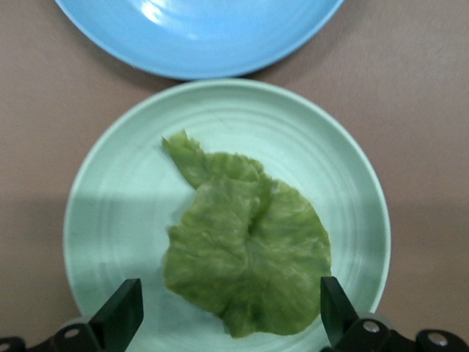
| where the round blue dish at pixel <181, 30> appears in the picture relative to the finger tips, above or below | above |
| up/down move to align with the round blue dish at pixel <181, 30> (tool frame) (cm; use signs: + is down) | -14.5 |
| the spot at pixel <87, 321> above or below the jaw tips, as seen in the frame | below |
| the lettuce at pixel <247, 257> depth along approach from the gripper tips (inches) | 1.1 |
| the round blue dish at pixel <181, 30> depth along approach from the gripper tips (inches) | 1.8 |
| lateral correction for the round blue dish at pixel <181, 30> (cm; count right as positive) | -3.4 |
